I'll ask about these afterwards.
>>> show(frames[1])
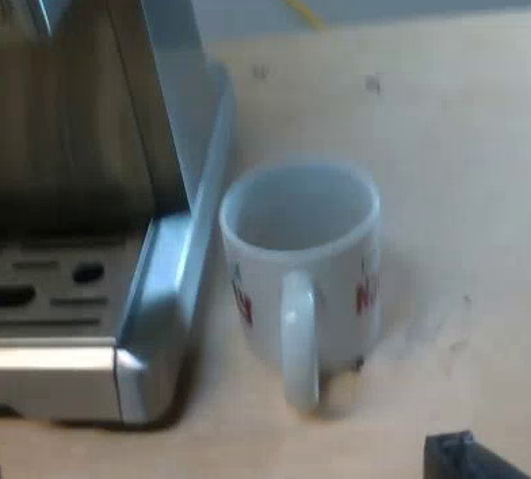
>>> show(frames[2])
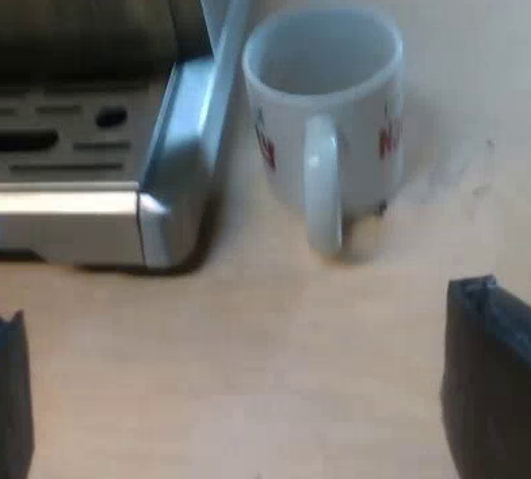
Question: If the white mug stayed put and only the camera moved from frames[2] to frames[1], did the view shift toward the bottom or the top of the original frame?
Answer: The top.

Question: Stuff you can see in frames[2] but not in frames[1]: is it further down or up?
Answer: Down.

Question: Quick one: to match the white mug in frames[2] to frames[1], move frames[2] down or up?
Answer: Down.

